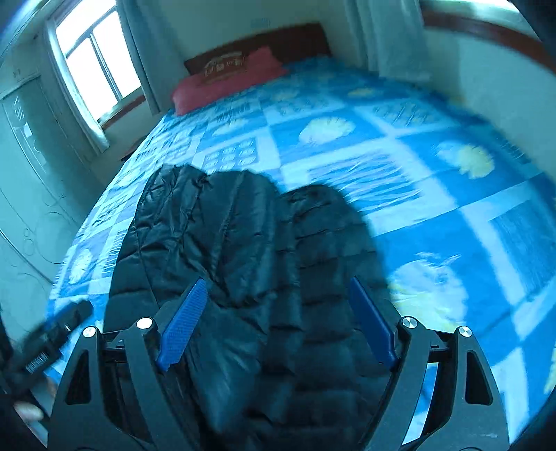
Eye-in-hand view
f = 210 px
<question>Tell me the distance from the viewpoint to point (423, 229).</question>
<answer>0.235m</answer>
<question>Could you estimate how far point (156, 78) is from the camera?</question>
<answer>1.223m</answer>
<question>Which one's nearer, point (155, 65) or point (332, 222)?</question>
<answer>point (332, 222)</answer>
<question>Which one is less deep in the scene, point (220, 55) or point (422, 118)?</question>
<answer>point (422, 118)</answer>
